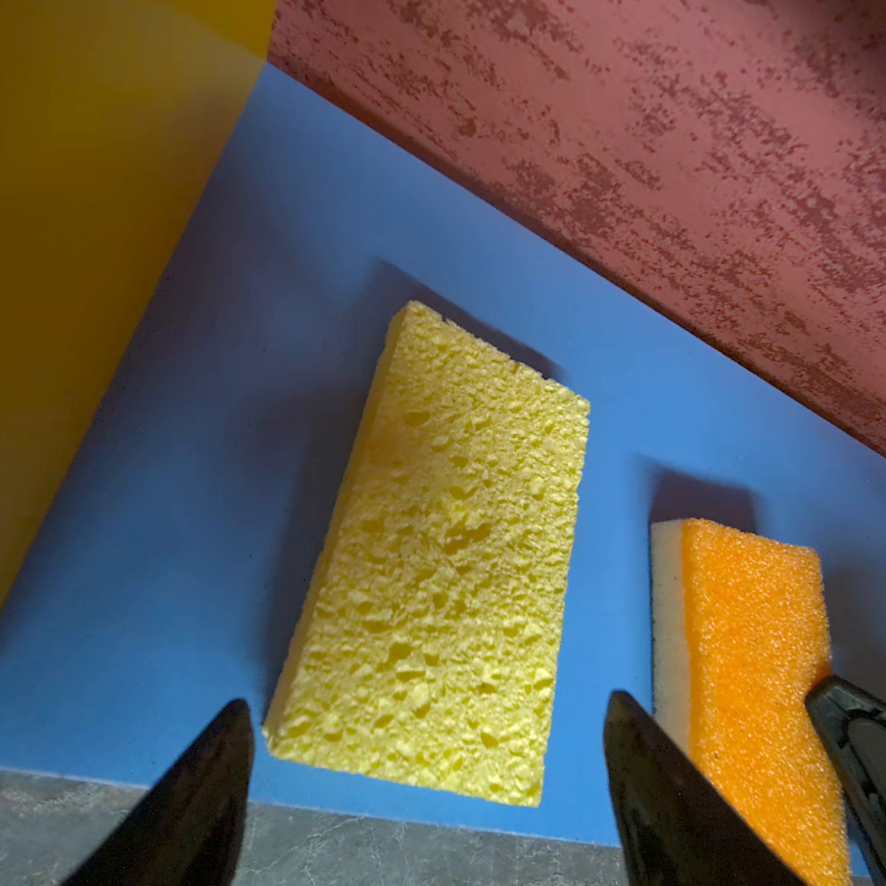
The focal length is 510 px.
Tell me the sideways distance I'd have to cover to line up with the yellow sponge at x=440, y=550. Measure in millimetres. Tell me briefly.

Around 3 mm right.

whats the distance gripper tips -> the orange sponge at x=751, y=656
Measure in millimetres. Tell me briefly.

Approximately 146 mm.

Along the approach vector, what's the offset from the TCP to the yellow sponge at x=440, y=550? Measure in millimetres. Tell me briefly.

Looks like 51 mm.

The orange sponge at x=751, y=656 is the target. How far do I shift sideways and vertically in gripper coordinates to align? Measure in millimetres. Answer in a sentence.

Move the gripper 115 mm right and 60 mm down.

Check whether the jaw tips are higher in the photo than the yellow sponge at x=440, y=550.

No.

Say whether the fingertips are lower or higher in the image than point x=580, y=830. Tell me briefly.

In the image, the fingertips appear higher than point x=580, y=830.

